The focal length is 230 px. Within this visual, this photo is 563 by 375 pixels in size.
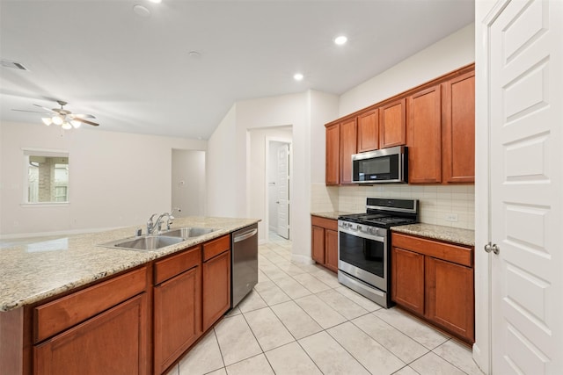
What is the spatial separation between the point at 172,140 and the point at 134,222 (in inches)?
112

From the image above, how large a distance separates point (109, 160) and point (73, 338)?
719 centimetres

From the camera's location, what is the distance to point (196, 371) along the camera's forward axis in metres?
1.63

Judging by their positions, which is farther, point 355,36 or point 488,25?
point 355,36

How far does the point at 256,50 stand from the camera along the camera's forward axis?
2842 millimetres

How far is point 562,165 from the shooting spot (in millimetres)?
1012

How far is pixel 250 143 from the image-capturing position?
4.72m

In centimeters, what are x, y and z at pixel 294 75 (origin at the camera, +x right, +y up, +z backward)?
(19, 168, -350)

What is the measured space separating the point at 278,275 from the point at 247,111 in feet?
9.78

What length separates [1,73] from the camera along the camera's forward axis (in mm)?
3299

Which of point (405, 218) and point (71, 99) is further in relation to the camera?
point (71, 99)

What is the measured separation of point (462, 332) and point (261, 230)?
402cm

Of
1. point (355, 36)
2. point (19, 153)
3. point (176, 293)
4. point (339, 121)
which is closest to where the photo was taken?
point (176, 293)

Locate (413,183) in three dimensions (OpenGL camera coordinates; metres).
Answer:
(1.48, 0.05, -2.60)

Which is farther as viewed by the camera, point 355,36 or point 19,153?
point 19,153

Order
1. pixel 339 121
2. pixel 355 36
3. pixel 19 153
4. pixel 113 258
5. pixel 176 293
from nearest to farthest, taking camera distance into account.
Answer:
pixel 113 258 < pixel 176 293 < pixel 355 36 < pixel 339 121 < pixel 19 153

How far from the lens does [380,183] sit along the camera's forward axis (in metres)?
2.92

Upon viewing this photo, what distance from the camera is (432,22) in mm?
2354

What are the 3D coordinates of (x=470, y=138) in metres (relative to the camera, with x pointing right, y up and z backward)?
(1.68, 0.44, -2.07)

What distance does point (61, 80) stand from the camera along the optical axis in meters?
3.54

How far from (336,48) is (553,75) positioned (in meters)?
2.21

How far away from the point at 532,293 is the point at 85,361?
2219mm

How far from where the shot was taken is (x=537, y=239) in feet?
3.82
